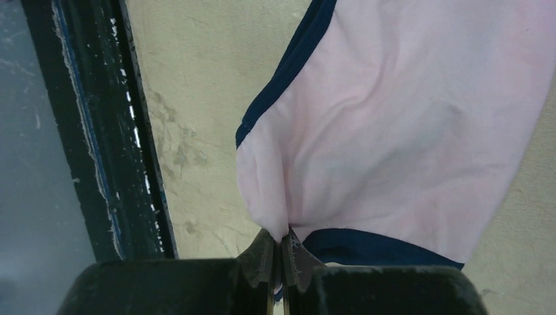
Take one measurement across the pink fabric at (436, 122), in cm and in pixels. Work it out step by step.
Physical span ≈ 13.0 cm
Opposite edges: (275, 103), (531, 134)
Span in pixels = sqrt((531 - 275)^2 + (134 - 103)^2) = 258 px
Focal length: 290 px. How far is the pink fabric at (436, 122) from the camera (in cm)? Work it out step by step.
Distance from the camera = focal length * physical span / span in pixels = 290 * 13.0 / 258 = 14.6 cm
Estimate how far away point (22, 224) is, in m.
0.391
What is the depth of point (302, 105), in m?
0.142
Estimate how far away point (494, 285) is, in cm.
17.1
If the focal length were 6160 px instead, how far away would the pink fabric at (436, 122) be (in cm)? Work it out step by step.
Distance from the camera = focal length * physical span / span in pixels = 6160 * 13.0 / 258 = 310.4 cm
